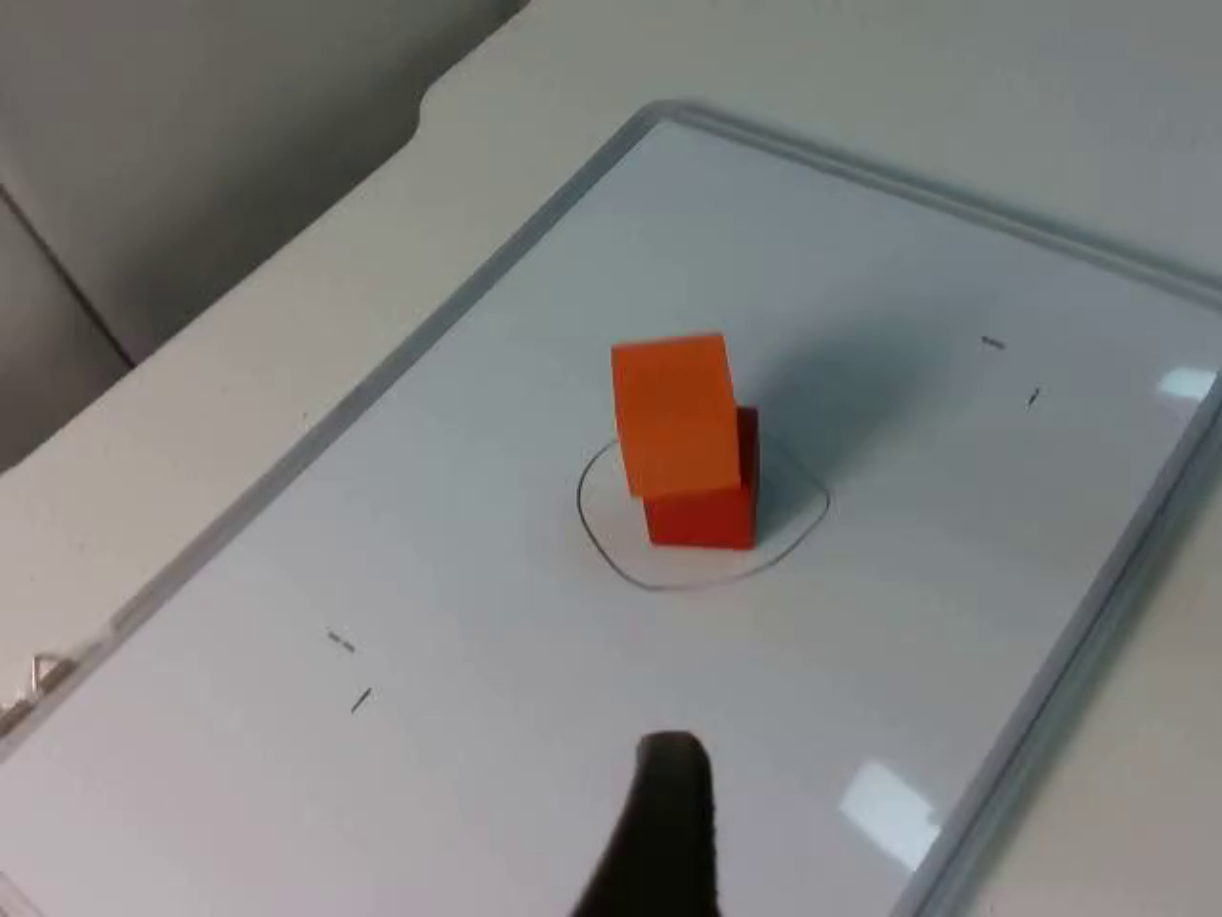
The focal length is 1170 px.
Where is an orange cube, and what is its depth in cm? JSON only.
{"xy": [676, 421], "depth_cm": 47.9}
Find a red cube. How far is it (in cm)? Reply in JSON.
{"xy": [711, 516], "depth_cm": 53.3}
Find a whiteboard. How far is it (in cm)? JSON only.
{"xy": [413, 660], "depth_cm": 54.5}
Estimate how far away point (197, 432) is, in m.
0.660
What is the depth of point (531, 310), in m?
0.671
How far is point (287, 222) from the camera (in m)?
0.820
